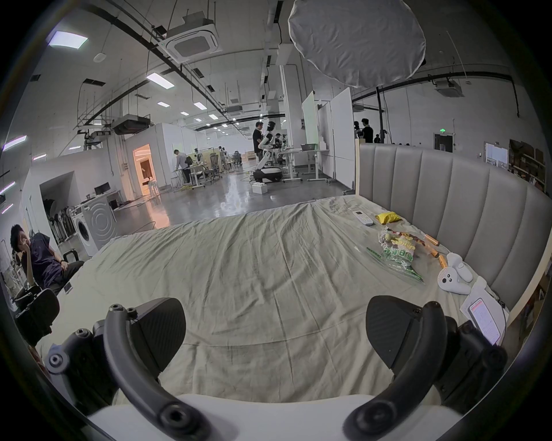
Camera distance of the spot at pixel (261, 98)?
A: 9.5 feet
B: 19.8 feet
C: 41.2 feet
B: 19.8 feet
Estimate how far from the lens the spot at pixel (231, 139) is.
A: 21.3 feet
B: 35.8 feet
A: 21.3 feet
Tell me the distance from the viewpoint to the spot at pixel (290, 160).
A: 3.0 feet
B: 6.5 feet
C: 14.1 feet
C: 14.1 feet
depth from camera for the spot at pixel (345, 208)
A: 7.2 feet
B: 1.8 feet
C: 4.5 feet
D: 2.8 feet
D: 2.8 feet
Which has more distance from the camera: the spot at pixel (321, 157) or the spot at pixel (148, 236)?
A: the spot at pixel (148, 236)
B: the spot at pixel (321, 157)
B: the spot at pixel (321, 157)
